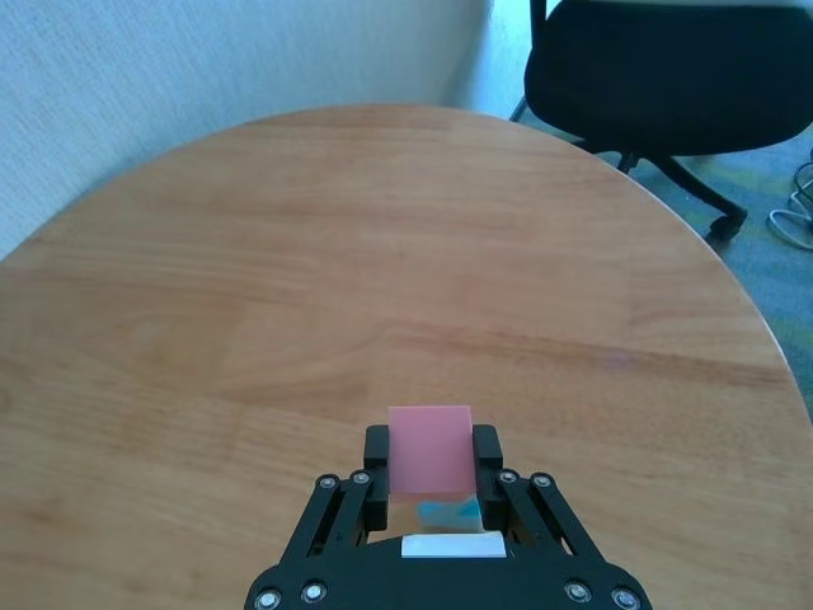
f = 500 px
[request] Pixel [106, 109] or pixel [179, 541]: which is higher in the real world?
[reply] Pixel [106, 109]
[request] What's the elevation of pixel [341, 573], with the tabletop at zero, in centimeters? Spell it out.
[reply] Seventeen centimetres
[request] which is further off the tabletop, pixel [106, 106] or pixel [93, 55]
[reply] Pixel [93, 55]
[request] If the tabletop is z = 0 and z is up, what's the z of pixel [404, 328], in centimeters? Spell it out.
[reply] Zero centimetres
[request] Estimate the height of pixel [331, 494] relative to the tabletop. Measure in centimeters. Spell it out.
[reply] Thirteen centimetres
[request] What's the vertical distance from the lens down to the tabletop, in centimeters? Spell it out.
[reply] Twenty-eight centimetres
